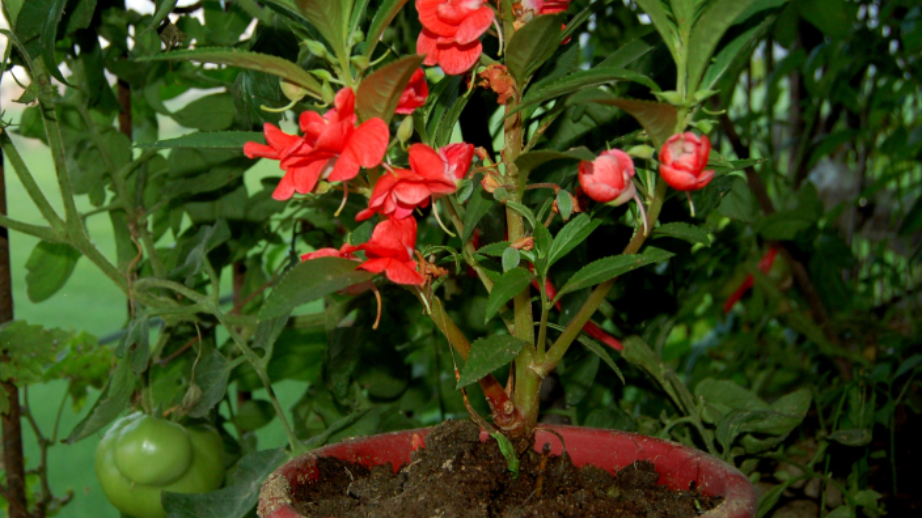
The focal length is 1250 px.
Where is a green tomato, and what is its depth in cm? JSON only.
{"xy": [156, 463], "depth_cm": 79.2}
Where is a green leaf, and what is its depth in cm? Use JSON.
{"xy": [246, 63], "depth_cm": 57.2}
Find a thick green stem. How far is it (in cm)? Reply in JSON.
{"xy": [603, 288], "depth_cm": 62.4}
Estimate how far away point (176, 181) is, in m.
0.92
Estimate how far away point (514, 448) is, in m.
0.67
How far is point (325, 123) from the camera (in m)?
0.55
